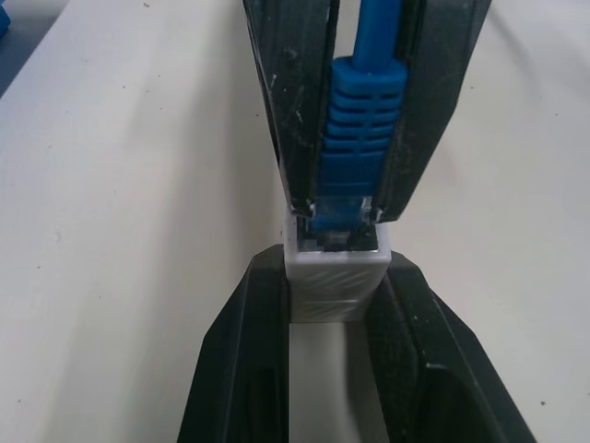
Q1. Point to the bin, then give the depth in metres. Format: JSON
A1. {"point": null, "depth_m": null}

Q2. How far away does the white coupler sit from the point where this was shot? (Unit: metres) Format: JSON
A2. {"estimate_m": 0.074}

Q3. How far does the point at x=69, y=425 lie from the point of view of this shot? (Unit: metres) Format: JSON
A3. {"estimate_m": 0.080}

